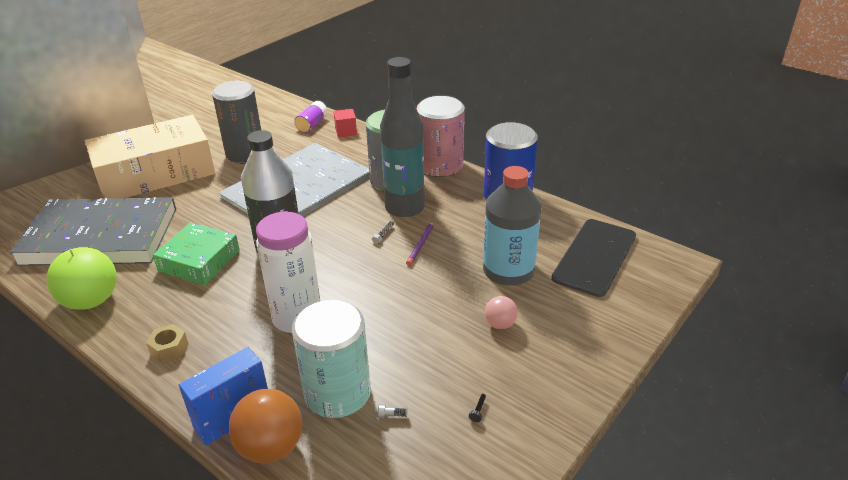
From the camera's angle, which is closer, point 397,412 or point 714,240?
point 397,412

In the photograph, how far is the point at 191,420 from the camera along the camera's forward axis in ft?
2.416

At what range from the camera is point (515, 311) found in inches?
33.20

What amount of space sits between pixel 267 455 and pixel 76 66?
2.458ft

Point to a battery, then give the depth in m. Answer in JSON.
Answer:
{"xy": [311, 116], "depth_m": 1.246}

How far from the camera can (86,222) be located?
39.86 inches

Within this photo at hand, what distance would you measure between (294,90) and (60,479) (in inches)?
81.07

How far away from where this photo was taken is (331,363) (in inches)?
27.66

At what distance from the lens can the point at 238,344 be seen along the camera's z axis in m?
0.848

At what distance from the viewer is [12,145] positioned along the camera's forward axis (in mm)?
1101

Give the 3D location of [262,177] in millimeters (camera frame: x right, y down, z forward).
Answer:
(-201, -78, 881)

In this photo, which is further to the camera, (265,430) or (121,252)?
(121,252)

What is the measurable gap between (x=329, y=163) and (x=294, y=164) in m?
0.057

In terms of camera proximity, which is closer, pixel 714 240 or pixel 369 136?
pixel 369 136

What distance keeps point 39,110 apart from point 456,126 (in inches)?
25.57

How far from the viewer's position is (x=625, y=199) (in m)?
2.525

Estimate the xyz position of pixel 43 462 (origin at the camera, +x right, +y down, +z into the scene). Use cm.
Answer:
(-91.1, 53.3, 169.3)

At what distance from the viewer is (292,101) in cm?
135.5
